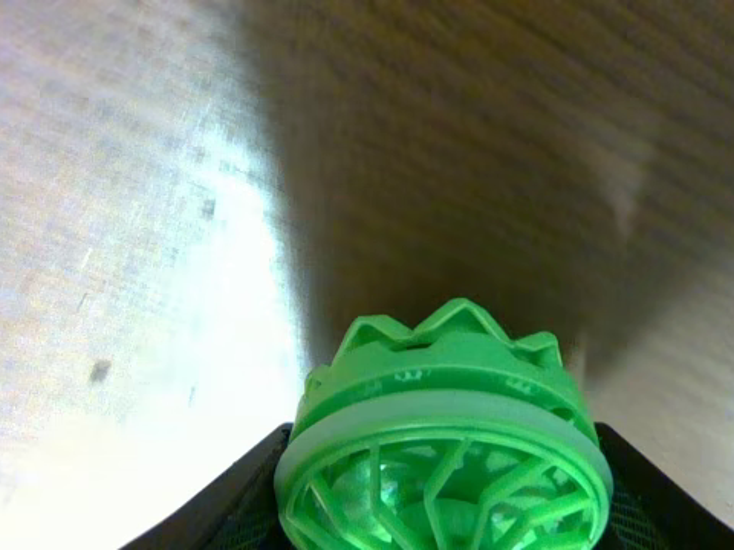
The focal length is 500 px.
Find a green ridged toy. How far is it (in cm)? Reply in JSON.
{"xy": [442, 457], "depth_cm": 6.8}
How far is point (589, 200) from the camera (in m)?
0.08
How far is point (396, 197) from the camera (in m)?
0.08
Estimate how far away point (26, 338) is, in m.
0.10
